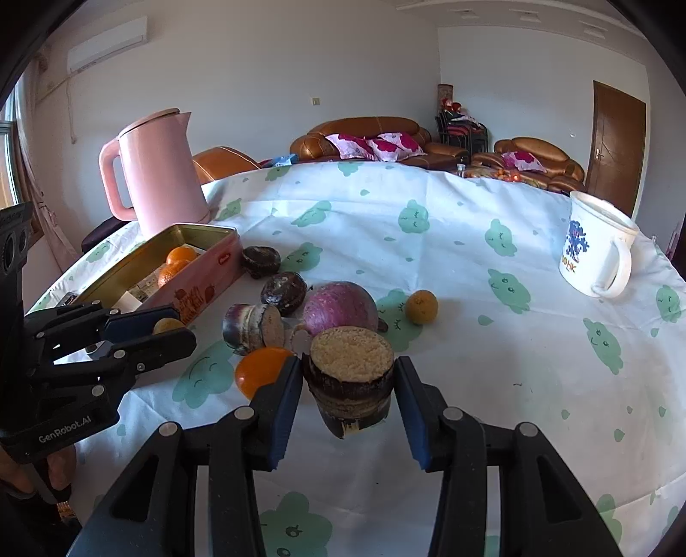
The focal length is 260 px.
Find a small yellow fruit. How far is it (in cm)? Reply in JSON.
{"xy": [422, 304], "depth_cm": 18.8}
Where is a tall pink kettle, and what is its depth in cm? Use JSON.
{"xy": [160, 177], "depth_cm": 31.3}
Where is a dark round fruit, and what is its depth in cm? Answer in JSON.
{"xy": [260, 262], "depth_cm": 24.8}
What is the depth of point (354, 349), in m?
0.111
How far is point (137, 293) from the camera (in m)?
0.256
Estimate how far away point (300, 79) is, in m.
2.077
